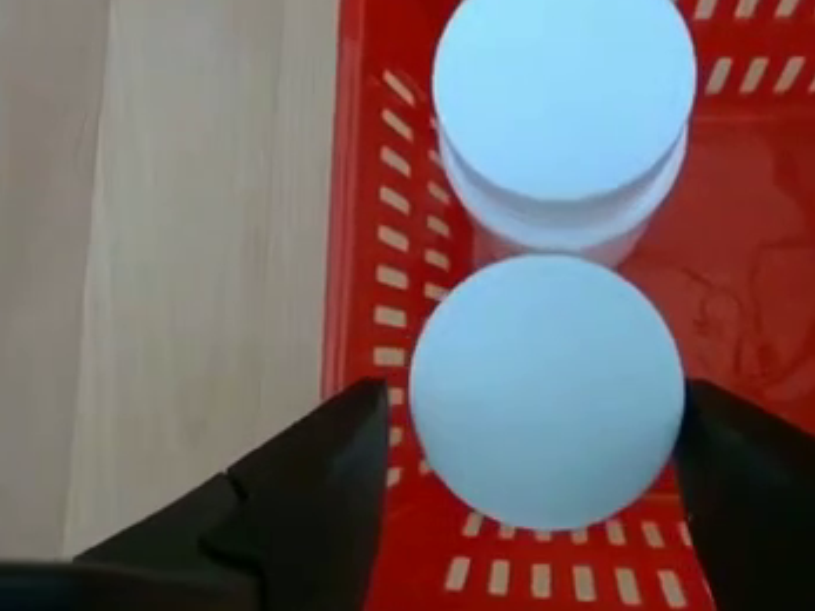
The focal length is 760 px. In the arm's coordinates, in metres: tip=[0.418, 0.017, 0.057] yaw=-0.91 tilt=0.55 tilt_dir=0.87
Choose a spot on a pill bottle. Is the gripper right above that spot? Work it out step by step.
Pill bottle: pixel (546, 379)
Going straight down, the gripper lands at: (507, 412)
Error right in the picture ~ 0.005 m
Error up in the picture ~ 0.004 m
Picture right, in the arm's axes = (cos(yaw), sin(yaw)) = (cos(-0.91), sin(-0.91)) = (0.614, -0.790)
Picture up, in the arm's axes = (-sin(yaw), cos(yaw)) = (0.790, 0.614)
Move = error right * picture right + error up * picture up = 0.005 * (0.614, -0.790) + 0.004 * (0.790, 0.614) = (0.006, -0.001) m
Target = tip + move = (0.418, 0.017) + (0.006, -0.001) = (0.424, 0.016) m
Distance to move = sqrt(0.006**2 + (-0.001)**2) = 0.006 m
Lined up (within 0.02 m)? 0.006 < 0.02, so yes
